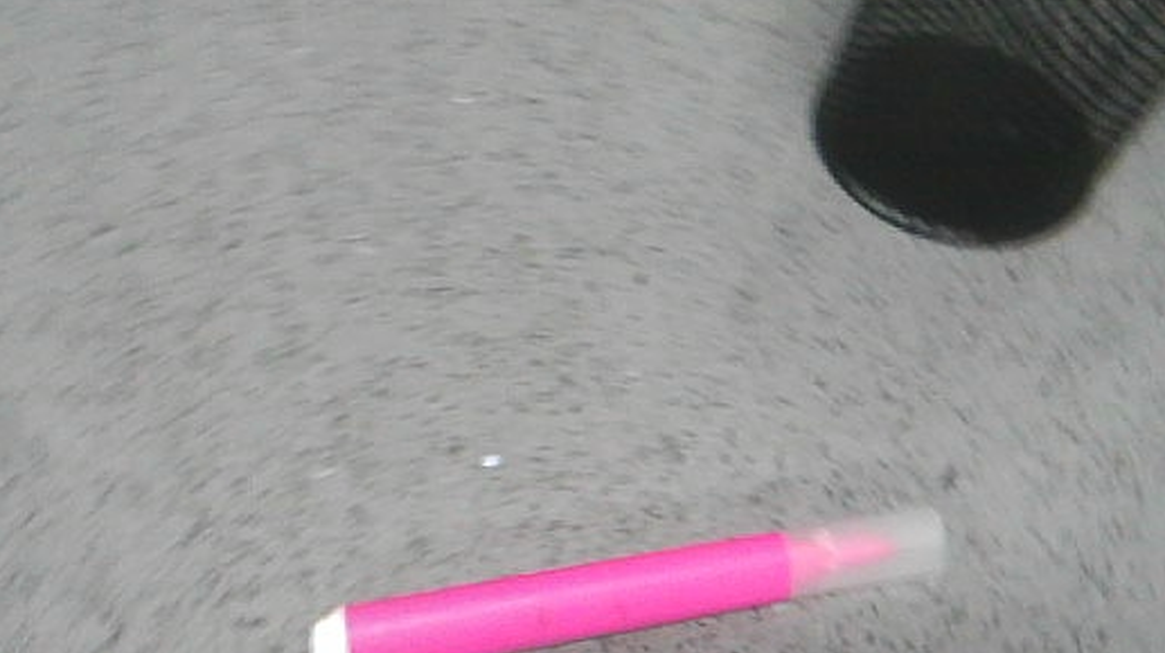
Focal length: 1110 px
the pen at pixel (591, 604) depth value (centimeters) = 22.2
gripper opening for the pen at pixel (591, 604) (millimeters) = 15
